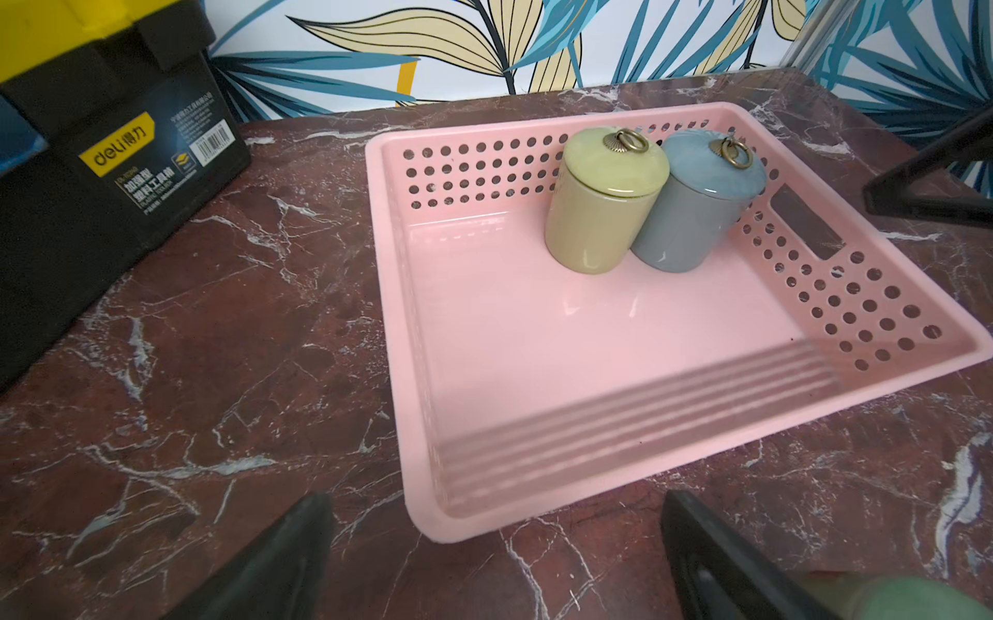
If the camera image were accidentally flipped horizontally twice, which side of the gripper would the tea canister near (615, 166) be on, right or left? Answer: Right.
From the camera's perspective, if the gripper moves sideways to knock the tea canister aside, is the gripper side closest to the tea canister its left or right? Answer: Right.
